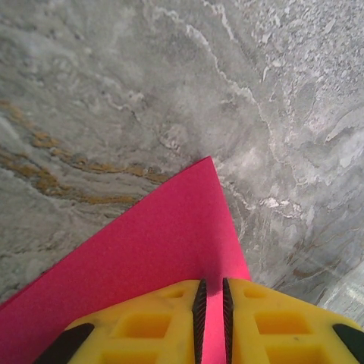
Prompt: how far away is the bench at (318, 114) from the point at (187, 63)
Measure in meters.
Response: Best guess: 0.059 m.

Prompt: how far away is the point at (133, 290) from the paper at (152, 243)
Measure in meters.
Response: Best guess: 0.013 m.

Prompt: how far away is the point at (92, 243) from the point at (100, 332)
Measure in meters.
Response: Best guess: 0.018 m.

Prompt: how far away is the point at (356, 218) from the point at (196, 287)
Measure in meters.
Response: Best guess: 0.119 m.

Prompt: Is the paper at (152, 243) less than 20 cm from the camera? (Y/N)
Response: Y

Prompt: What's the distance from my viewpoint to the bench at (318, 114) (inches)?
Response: Its depth is about 3.9 in.

